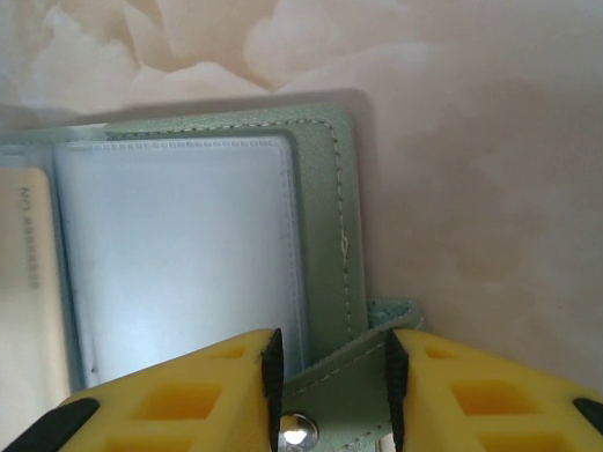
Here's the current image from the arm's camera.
Shift the hand to face the card holder at pixel [333, 198]: how much over and up or down? Reply in plain English. That's 0.0 cm to the left and 2.8 cm up.
Approach-axis distance from fingertips to the card holder at pixel [333, 198], please. Reply in plain English. Something like 1.4 cm.
